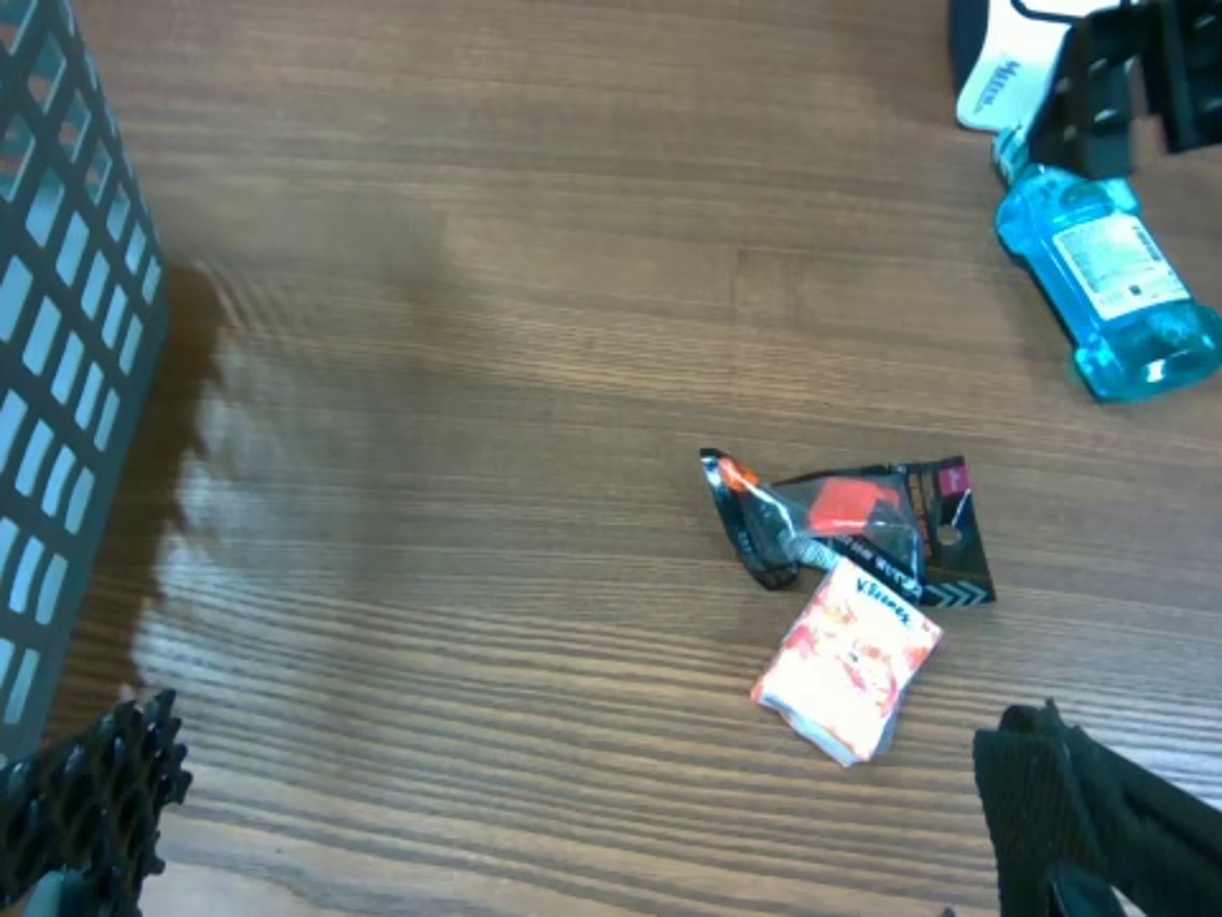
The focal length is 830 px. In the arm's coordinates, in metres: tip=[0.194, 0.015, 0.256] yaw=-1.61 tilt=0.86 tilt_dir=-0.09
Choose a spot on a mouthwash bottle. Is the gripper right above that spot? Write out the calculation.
Mouthwash bottle: pixel (1154, 342)
Where the gripper would land: (528, 797)
Error right in the picture ≈ 0.306 m
Error up in the picture ≈ 0.214 m
Picture right, in the arm's axes = (cos(yaw), sin(yaw)) = (cos(-1.61), sin(-1.61)) = (-0.039, -0.999)
Picture up, in the arm's axes = (-sin(yaw), cos(yaw)) = (0.999, -0.039)
Move = error right · picture right + error up · picture up = 0.306 · (-0.039, -0.999) + 0.214 · (0.999, -0.039) = (0.202, -0.314) m
New position = tip + move = (0.194, 0.015) + (0.202, -0.314) = (0.396, -0.299) m
Length of the move = √(0.202² + (-0.314)²) = 0.373 m
Lined up (within 0.02 m)? 0.373 ≥ 0.02, so no
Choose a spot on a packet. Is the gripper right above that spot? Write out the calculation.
Packet: pixel (884, 518)
Where the gripper would land: (528, 797)
Error right in the picture ≈ 0.160 m
Error up in the picture ≈ 0.121 m
Picture right, in the arm's axes = (cos(yaw), sin(yaw)) = (cos(-1.61), sin(-1.61)) = (-0.039, -0.999)
Picture up, in the arm's axes = (-sin(yaw), cos(yaw)) = (0.999, -0.039)
Move = error right · picture right + error up · picture up = 0.160 · (-0.039, -0.999) + 0.121 · (0.999, -0.039) = (0.115, -0.165) m
New position = tip + move = (0.194, 0.015) + (0.115, -0.165) = (0.309, -0.150) m
Length of the move = √(0.115² + (-0.165)²) = 0.201 m
Lined up (within 0.02 m)? 0.201 ≥ 0.02, so no
